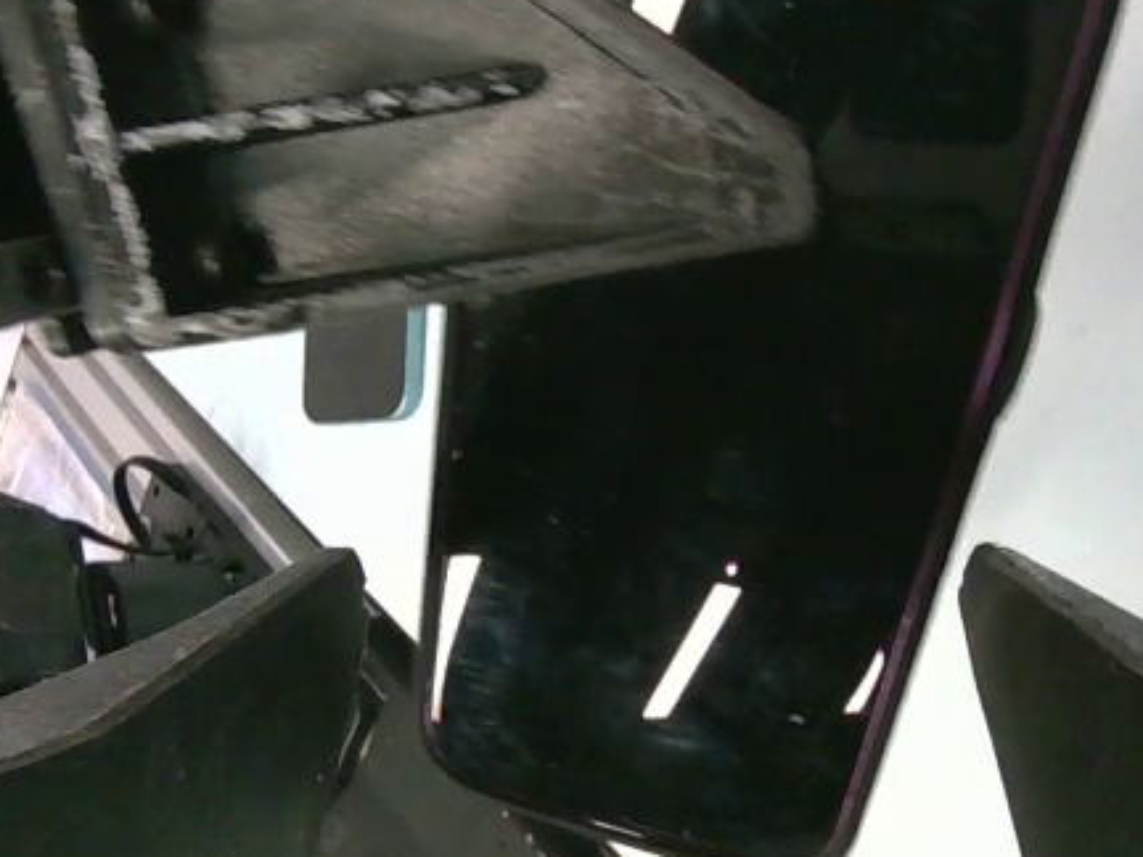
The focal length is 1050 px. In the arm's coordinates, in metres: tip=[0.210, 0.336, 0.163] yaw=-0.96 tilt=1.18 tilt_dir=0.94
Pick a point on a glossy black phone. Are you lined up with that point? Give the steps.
Glossy black phone: at (707, 464)
Spot straight below the gripper: (665, 559)
Error right in the image ≈ 0.010 m
Error up in the image ≈ 0.013 m
Image right, in the arm's axes = (cos(yaw), sin(yaw)) = (cos(-0.96), sin(-0.96)) = (0.574, -0.819)
Image up, in the arm's axes = (-sin(yaw), cos(yaw)) = (0.819, 0.574)
Move = error right * image right + error up * image up = 0.010 * (0.574, -0.819) + 0.013 * (0.819, 0.574) = (0.016, -0.001) m
Goal = tip + move = (0.210, 0.336) + (0.016, -0.001) = (0.226, 0.335) m
Distance to move = sqrt(0.016^2 + (-0.001)^2) = 0.016 m
Lined up (within 0.02 m)? 0.016 < 0.02, so yes
